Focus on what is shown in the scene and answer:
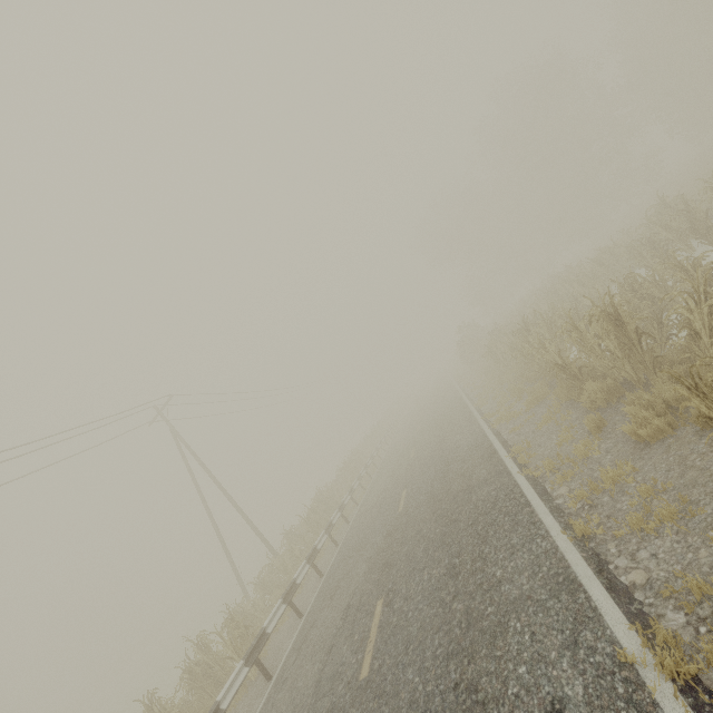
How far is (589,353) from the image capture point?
26.6 feet

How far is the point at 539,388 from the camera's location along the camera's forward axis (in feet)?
37.7

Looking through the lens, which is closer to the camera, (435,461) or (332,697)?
(332,697)

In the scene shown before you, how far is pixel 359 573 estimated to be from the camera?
368 inches

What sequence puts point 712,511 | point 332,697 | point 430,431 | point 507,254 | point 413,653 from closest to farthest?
point 712,511 → point 413,653 → point 332,697 → point 430,431 → point 507,254

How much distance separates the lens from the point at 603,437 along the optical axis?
21.4ft

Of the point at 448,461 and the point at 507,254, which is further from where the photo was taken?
the point at 507,254

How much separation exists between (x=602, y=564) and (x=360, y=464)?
2255 cm

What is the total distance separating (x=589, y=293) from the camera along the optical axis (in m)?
13.8

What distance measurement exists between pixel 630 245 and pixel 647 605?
1454 cm

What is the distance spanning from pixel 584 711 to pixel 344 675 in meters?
4.27

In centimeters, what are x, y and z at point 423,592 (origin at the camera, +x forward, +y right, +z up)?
(617, 117, -408)

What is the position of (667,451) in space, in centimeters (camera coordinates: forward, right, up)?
(497, 434, -133)

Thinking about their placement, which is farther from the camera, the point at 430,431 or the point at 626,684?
the point at 430,431

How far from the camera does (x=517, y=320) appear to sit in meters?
21.1

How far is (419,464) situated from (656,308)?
9.34 m

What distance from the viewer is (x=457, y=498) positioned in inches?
339

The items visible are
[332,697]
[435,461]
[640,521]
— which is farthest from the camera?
[435,461]

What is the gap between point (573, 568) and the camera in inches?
169

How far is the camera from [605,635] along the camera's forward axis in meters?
3.34
